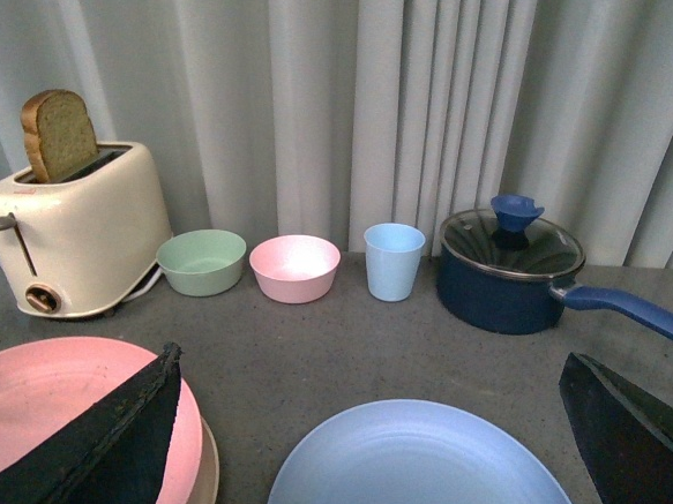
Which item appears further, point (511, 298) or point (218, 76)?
point (218, 76)

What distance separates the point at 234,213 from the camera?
69.3 centimetres

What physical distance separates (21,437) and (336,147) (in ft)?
1.60

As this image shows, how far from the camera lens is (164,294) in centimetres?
59.5

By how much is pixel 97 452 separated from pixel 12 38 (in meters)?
0.72

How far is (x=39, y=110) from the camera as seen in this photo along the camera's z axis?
50.3cm

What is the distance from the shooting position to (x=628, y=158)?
622 millimetres

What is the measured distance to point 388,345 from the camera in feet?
1.69

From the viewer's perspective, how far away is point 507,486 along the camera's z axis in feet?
1.18

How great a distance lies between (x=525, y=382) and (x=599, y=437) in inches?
16.59

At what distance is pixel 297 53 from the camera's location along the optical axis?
55.3 cm

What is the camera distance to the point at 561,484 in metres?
0.37

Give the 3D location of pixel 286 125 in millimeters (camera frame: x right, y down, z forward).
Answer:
(-65, -166, 603)

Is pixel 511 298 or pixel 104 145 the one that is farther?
pixel 104 145

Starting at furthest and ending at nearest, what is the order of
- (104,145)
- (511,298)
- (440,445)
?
(104,145) > (511,298) > (440,445)

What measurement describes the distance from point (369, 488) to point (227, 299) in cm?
31.0

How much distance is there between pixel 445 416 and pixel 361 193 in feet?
1.15

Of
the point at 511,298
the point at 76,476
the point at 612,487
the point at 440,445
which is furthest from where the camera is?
the point at 511,298

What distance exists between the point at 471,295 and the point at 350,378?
0.18m

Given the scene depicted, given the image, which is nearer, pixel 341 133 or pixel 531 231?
pixel 531 231

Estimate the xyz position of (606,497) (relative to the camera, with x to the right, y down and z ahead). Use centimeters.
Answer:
(5.1, 4.7, 8.6)

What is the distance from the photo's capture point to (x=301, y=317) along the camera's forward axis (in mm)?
557

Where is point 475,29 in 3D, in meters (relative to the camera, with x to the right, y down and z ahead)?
(0.160, -0.258, 0.538)
